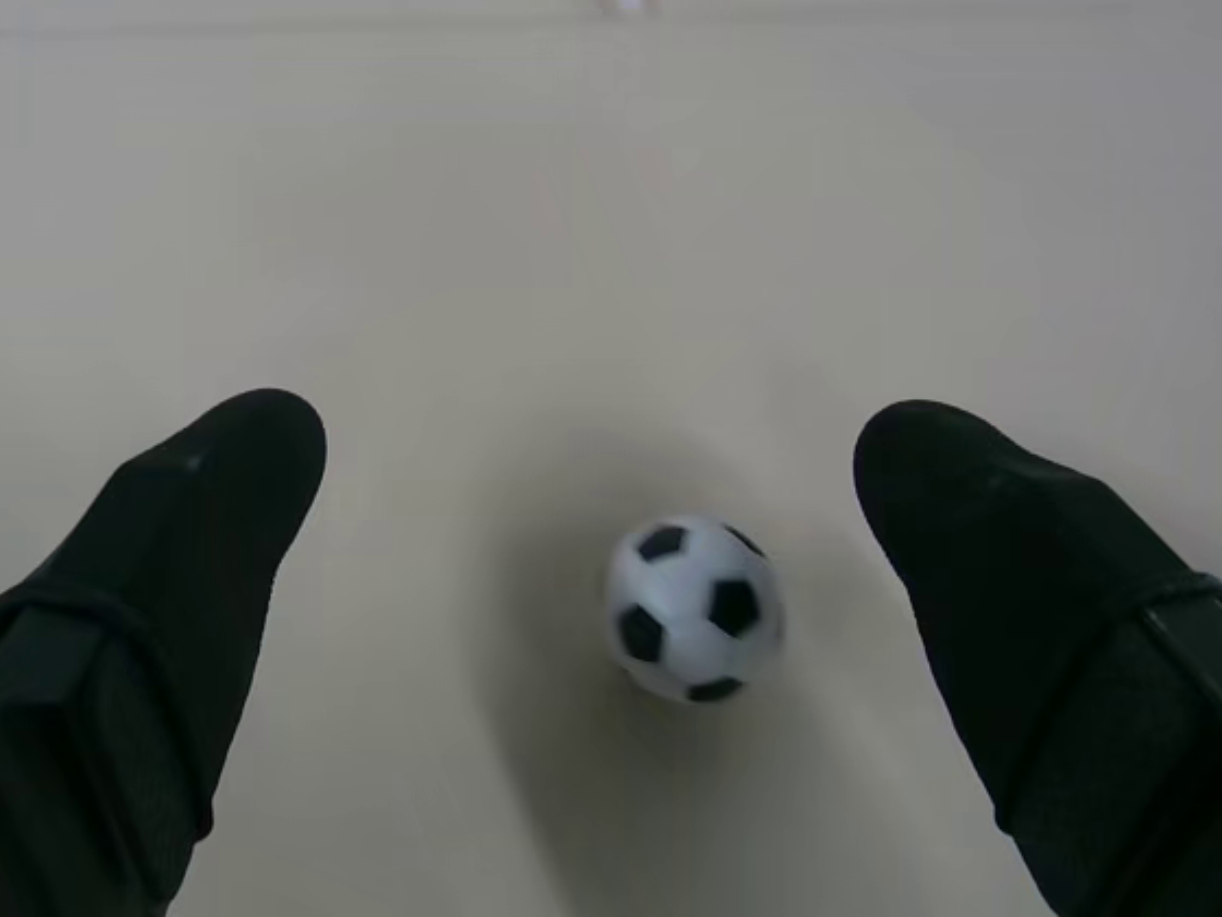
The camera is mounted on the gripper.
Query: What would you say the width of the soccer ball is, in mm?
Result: 24 mm
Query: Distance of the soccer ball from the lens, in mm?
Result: 113 mm
